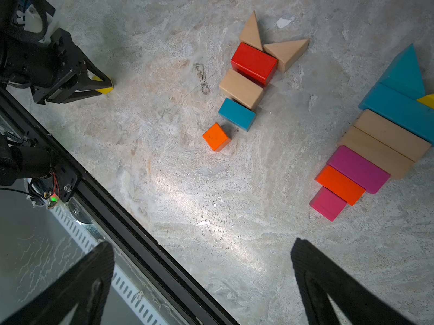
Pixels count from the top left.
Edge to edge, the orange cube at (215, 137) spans 3.0 cm.
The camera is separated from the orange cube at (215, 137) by 28.5 cm.
